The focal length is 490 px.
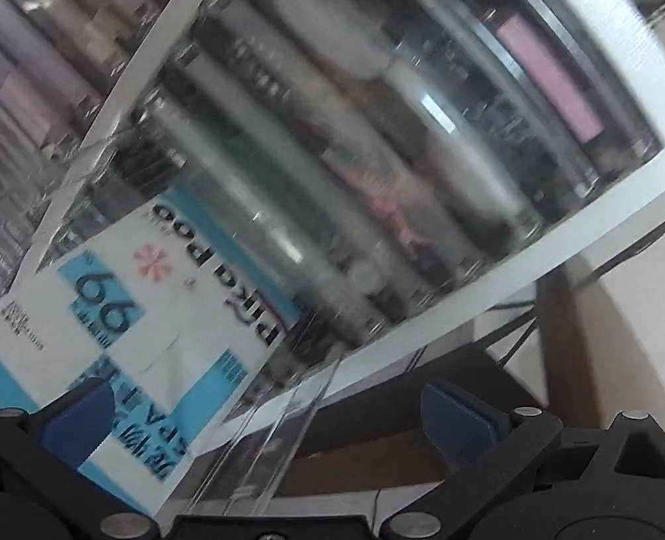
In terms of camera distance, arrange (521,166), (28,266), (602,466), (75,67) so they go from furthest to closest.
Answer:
(28,266), (75,67), (521,166), (602,466)

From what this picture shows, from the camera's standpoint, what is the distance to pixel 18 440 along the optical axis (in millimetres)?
70

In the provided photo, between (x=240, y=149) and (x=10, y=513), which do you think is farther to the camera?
(x=240, y=149)

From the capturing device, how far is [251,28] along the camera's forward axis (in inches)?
9.70

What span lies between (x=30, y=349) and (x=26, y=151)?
0.184 m

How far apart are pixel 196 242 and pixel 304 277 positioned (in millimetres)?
80

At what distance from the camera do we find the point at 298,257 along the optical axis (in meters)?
0.314

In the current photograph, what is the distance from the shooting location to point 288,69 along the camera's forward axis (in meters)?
0.257

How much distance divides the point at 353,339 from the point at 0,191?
33.8 cm

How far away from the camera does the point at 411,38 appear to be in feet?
0.752

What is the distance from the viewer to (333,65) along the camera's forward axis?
249 mm

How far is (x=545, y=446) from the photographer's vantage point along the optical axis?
7.7 cm

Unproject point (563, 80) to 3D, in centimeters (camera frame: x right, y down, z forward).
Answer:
(11.7, -9.2, 21.4)

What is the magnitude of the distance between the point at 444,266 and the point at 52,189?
0.306 metres

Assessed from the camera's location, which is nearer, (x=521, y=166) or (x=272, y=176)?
(x=521, y=166)

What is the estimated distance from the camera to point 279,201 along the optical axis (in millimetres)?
303

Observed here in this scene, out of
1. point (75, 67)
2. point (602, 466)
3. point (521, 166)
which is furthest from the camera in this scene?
point (75, 67)

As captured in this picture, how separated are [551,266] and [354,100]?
145 millimetres

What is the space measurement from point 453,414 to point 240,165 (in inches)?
9.00

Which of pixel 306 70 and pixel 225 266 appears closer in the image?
pixel 306 70

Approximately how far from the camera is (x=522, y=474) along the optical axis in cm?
7.1

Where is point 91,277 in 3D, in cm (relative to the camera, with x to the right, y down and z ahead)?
(-16.0, 0.5, 30.1)

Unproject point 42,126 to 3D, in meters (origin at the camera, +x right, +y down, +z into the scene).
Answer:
(-0.222, -0.113, 0.323)
